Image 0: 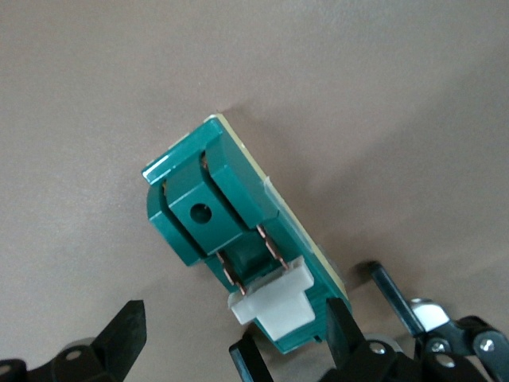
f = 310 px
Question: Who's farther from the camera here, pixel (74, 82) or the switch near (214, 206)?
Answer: pixel (74, 82)

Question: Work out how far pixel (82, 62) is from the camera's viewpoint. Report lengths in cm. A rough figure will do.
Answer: 15

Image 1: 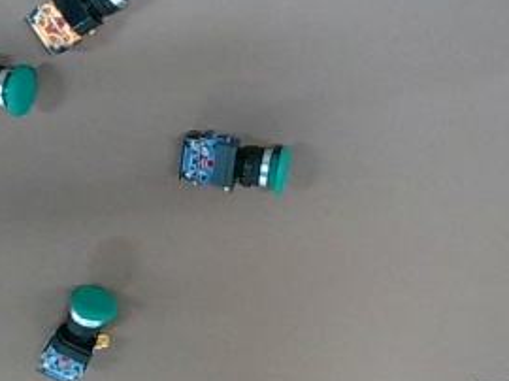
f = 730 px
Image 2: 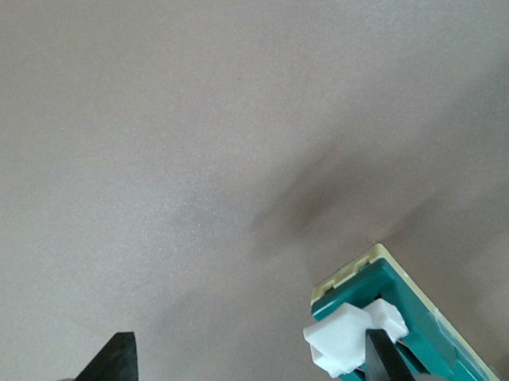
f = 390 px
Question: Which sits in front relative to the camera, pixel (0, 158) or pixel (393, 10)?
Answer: pixel (393, 10)

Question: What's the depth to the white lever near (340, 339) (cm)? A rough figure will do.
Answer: 15

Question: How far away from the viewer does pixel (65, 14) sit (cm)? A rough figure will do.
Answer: 20

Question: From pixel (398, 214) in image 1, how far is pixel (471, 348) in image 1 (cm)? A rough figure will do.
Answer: 14

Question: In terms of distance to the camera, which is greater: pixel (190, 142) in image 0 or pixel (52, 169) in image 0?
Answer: pixel (52, 169) in image 0

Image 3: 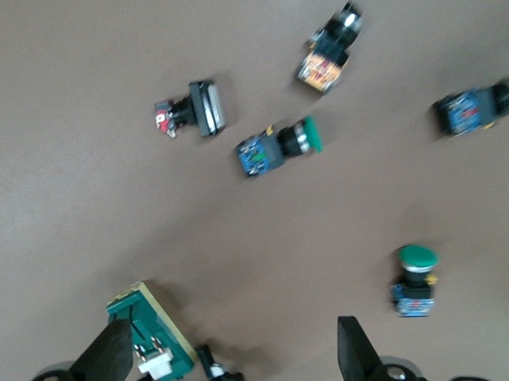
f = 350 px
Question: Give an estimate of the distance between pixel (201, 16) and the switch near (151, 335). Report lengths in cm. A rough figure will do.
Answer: 33

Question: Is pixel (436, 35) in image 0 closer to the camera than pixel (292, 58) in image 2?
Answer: Yes.

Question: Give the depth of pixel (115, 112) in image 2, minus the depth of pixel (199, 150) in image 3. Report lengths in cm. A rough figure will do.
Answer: -15

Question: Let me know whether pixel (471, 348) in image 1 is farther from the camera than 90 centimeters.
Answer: No.

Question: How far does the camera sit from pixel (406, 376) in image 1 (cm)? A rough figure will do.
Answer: 62

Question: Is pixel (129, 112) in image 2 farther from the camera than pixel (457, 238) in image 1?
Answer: No.

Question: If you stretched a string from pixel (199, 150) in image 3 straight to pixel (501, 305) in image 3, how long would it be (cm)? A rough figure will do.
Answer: 40

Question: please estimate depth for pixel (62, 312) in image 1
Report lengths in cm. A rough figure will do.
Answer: 62

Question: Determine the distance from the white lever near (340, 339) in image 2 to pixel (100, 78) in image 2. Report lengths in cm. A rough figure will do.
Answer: 17

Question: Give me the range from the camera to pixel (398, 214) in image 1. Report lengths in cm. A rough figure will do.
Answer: 57

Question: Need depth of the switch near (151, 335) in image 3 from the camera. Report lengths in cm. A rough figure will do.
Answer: 38

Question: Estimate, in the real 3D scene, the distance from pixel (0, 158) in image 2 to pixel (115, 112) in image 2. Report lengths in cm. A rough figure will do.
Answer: 8

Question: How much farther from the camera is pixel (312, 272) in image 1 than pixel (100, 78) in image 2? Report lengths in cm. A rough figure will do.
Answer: 39

